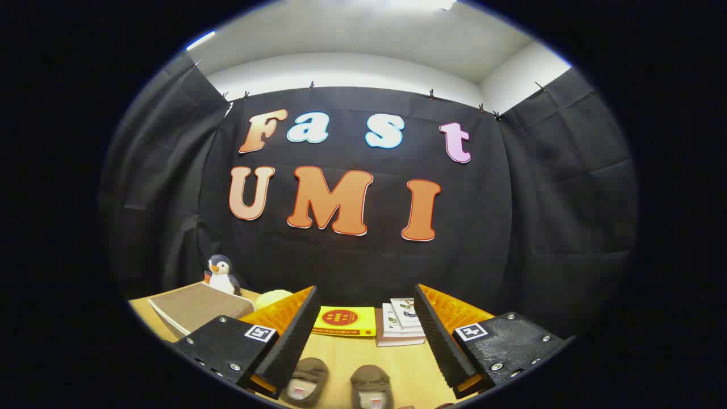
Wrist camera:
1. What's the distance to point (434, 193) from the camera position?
I'd say 82.7 cm.
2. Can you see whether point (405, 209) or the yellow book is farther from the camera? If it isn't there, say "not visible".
Point (405, 209).
